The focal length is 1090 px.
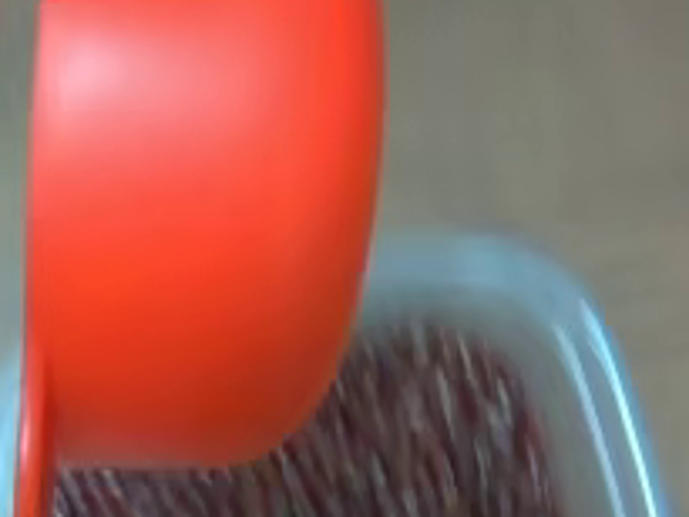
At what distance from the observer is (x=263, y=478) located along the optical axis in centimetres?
29.6

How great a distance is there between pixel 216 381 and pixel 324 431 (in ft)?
0.68

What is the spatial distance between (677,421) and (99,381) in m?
0.28

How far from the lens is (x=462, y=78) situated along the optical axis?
0.38 meters

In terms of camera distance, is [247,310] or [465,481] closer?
[247,310]

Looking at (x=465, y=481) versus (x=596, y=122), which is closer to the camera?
(x=465, y=481)

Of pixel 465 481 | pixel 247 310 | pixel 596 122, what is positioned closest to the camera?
pixel 247 310

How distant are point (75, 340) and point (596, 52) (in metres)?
0.32

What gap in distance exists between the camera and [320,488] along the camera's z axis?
0.30 metres

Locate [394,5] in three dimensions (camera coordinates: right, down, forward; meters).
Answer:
(0.014, -0.082, 0.383)

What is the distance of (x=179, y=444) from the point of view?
101 millimetres

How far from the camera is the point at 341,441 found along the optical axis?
302mm

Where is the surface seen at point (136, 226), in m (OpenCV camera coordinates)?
(-0.017, -0.003, 0.090)

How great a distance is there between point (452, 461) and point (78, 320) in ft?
0.73

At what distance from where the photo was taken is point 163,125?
0.298 ft

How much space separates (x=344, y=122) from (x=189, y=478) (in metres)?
0.21

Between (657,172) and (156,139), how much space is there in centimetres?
30.2

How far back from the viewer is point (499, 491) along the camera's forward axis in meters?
0.30

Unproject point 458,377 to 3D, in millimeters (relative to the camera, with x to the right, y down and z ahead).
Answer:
(29, 33, 309)

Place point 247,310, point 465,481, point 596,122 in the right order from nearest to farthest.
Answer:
point 247,310, point 465,481, point 596,122

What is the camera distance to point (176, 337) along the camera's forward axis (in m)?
0.09

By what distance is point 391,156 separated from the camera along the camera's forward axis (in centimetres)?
36.7

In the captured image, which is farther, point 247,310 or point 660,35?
point 660,35
